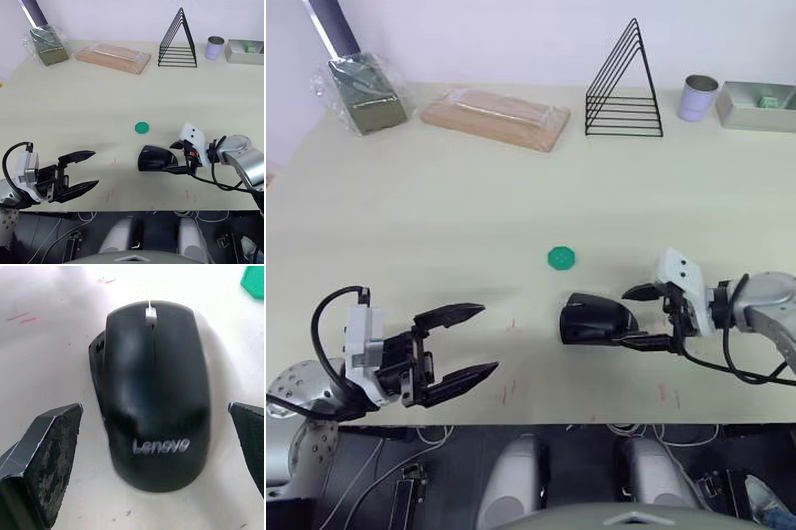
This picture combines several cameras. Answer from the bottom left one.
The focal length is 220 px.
Operator: At what distance from the camera does the pale logo seen at (161,445) appear in mm?
Robot: 101 mm.
Operator: Is the surface at (216,351) out past 230 mm from the camera?
Robot: Nope.
Operator: I want to know how far the surface at (239,429) is from the camera. In mm, please.
Robot: Looks like 94 mm.
Operator: What's the camera's distance to the surface at (36,290) in mm?
Robot: Maybe 224 mm.
Operator: distance from camera to the surface at (130,378) in mm?
Robot: 111 mm or so.
Operator: Who's farther from the camera here, the surface at (138,412) or the surface at (74,293)?
Robot: The surface at (74,293) is further.
Operator: Using depth, how far is the pale logo seen at (161,445) from the surface at (36,290) in mm?
Robot: My estimate is 216 mm.
